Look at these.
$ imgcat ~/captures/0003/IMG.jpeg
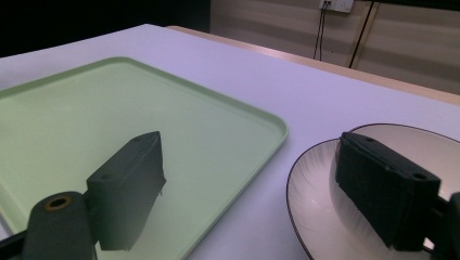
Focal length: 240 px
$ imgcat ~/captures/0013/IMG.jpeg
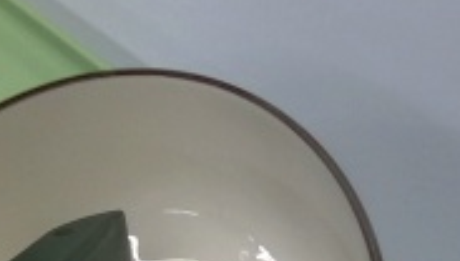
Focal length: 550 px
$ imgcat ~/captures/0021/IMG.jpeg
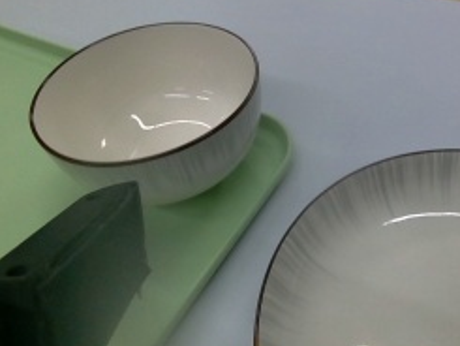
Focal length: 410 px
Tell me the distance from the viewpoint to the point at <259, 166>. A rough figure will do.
Approximately 0.25 m
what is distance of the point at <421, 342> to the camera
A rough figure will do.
Approximately 0.17 m
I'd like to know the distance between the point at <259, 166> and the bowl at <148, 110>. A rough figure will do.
Approximately 0.08 m
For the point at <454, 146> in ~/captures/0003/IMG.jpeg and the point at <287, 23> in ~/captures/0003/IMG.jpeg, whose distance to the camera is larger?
The point at <287, 23> in ~/captures/0003/IMG.jpeg
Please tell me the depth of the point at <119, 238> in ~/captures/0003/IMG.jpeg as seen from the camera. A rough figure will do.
Approximately 0.07 m
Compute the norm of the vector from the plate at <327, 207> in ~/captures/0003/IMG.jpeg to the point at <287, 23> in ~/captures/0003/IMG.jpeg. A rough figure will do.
Approximately 1.56 m
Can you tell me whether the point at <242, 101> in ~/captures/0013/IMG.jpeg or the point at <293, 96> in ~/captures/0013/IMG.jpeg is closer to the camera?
The point at <242, 101> in ~/captures/0013/IMG.jpeg
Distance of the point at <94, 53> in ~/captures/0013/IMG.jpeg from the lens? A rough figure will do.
Approximately 0.21 m
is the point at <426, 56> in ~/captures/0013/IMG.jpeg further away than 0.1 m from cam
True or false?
True
